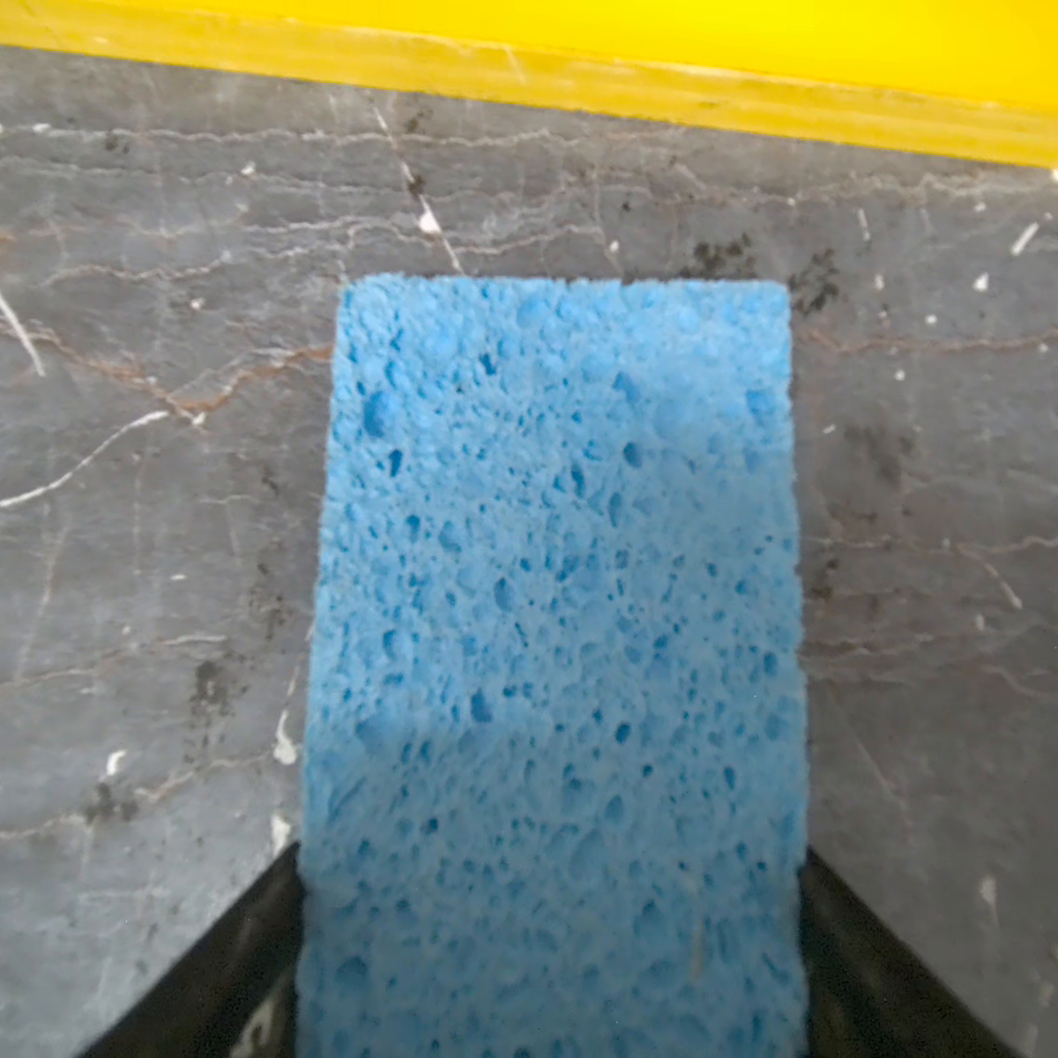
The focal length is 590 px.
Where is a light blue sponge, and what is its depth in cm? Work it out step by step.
Pixel: (556, 828)
Opposite edges: (311, 666), (799, 671)
Apparent span = √((799 - 311)² + (671 - 666)²) = 488 px
Physical span ≈ 7.2 cm
Distance = focal length × physical span / apparent span = 590 × 7.2 / 488 = 8.7 cm
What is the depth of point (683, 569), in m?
0.091
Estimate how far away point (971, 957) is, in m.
0.096
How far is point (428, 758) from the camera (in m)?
0.085
